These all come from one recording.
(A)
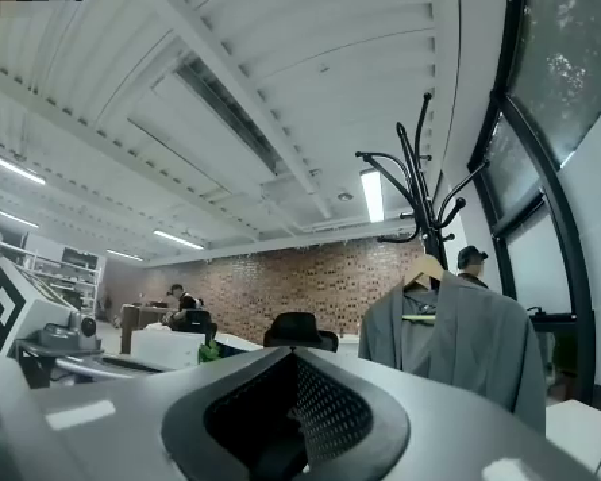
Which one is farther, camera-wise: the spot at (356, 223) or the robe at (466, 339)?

spot at (356, 223)

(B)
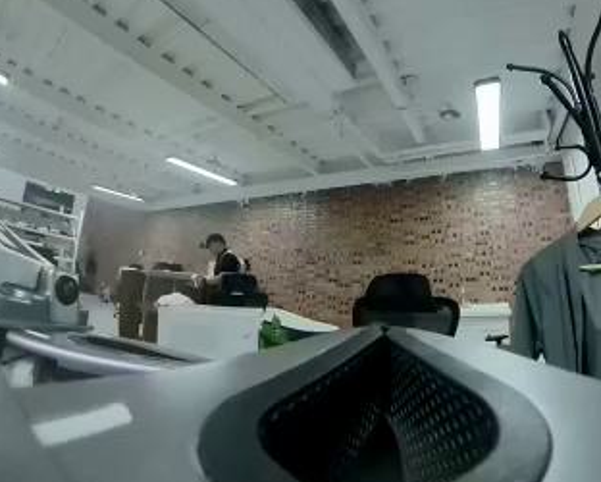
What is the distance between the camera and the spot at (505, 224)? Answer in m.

2.79

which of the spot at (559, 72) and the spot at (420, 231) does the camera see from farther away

spot at (420, 231)

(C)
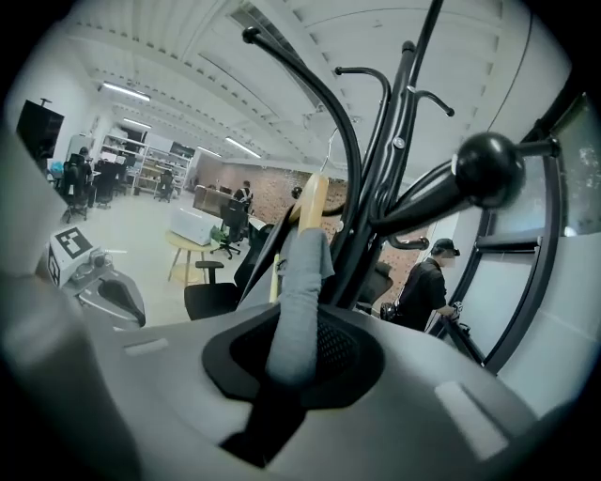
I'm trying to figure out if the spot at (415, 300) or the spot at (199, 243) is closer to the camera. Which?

spot at (415, 300)

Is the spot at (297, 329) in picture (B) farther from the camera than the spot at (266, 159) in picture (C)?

no

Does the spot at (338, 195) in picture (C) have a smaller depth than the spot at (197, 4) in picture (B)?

no

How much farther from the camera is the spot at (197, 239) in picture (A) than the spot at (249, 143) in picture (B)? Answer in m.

0.75

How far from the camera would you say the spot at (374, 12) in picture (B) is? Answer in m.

1.60

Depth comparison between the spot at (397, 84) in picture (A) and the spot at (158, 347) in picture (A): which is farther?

spot at (397, 84) in picture (A)

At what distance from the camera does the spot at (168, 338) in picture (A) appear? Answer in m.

1.08

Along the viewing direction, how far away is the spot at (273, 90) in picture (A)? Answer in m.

1.56

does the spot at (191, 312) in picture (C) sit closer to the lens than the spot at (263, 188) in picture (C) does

yes

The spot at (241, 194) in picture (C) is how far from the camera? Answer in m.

2.97

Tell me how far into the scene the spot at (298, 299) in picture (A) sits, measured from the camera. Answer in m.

3.63

